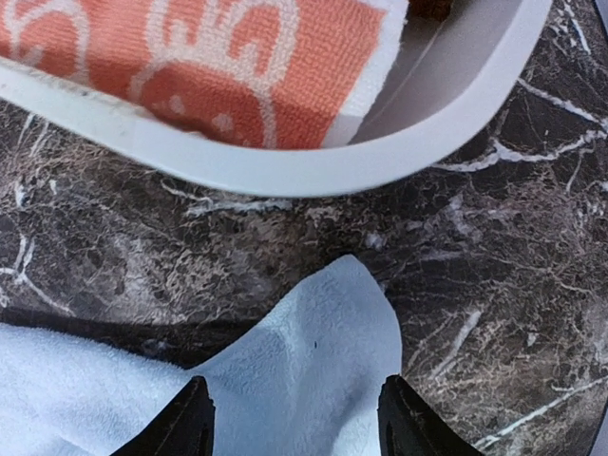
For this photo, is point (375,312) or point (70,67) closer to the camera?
Point (70,67).
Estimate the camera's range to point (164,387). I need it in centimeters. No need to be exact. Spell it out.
Thirteen centimetres.
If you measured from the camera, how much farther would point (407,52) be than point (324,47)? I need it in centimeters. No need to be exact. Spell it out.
Six centimetres.
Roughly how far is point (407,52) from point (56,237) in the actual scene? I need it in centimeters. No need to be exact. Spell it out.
Twenty centimetres.
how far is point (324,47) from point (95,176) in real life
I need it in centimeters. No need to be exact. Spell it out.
Thirteen centimetres.
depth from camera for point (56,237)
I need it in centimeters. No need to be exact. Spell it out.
Fourteen centimetres.
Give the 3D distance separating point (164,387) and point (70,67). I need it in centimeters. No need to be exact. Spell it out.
Thirteen centimetres.
